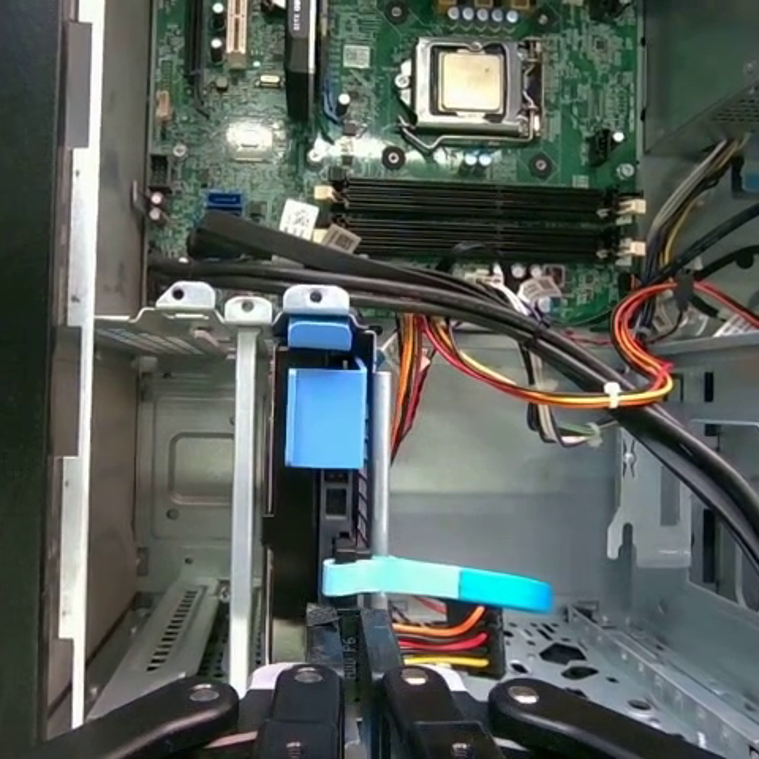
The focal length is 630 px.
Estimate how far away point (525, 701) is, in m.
0.103
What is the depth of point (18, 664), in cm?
14.4
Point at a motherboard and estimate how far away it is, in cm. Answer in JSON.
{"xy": [454, 133], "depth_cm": 31.0}
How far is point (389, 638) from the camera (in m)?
0.132
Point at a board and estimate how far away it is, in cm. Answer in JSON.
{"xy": [204, 141], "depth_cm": 30.5}
